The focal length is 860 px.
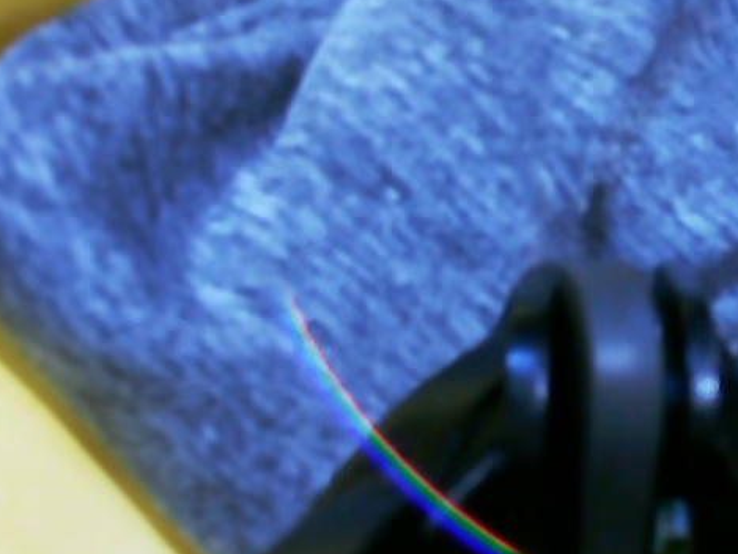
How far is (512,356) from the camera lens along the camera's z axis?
3.66 inches

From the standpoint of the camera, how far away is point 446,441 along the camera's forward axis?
8.7cm

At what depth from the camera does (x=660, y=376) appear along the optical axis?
0.285 feet

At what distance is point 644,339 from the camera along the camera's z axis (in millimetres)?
88

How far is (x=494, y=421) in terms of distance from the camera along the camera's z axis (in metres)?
0.089

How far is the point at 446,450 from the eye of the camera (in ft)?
0.281
